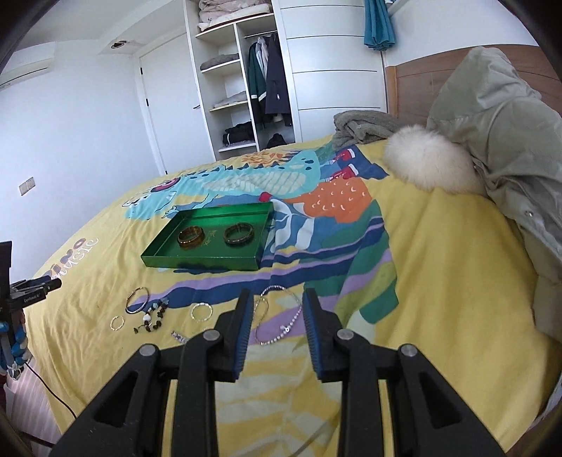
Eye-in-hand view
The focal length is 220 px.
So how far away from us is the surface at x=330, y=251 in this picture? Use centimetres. About 39.1 centimetres.
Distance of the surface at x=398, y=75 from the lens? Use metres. About 0.847 metres.
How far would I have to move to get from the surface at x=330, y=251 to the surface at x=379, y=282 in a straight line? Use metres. About 0.138 metres.
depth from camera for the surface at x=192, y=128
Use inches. About 83.0 inches.
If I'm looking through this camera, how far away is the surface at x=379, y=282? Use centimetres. About 26.3 centimetres.
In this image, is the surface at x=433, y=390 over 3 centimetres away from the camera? Yes.
